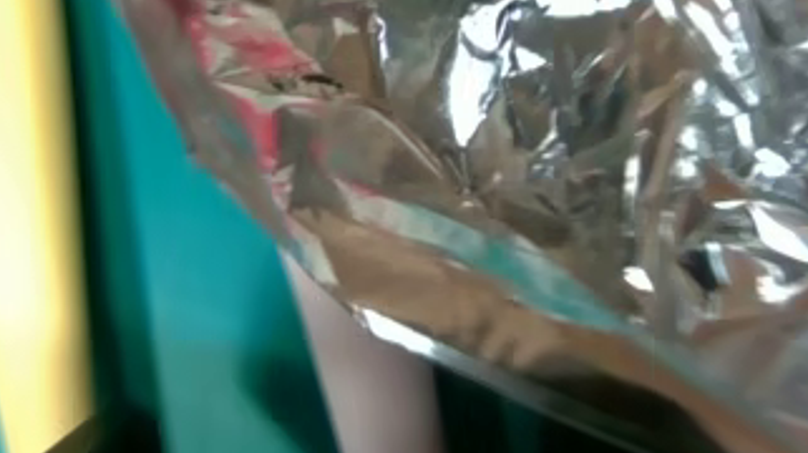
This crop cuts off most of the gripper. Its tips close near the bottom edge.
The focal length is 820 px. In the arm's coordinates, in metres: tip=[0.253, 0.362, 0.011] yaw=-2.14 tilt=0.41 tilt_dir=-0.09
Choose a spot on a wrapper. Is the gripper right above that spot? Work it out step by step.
Wrapper: pixel (658, 74)
Going straight down, the gripper lands at: (352, 425)
Offset right in the image ≈ 0.034 m
Offset up in the image ≈ 0.043 m
Image right, in the arm's axes = (cos(yaw), sin(yaw)) = (cos(-2.14), sin(-2.14)) = (-0.539, -0.842)
Image up, in the arm's axes = (-sin(yaw), cos(yaw)) = (0.842, -0.539)
Move = offset right × image right + offset up × image up = 0.034 × (-0.539, -0.842) + 0.043 × (0.842, -0.539) = (0.018, -0.052) m
Target = tip + move = (0.253, 0.362) + (0.018, -0.052) = (0.271, 0.310) m
Length of the move = √(0.018² + (-0.052)²) = 0.055 m
Lined up (within 0.02 m)? 0.055 ≥ 0.02, so no
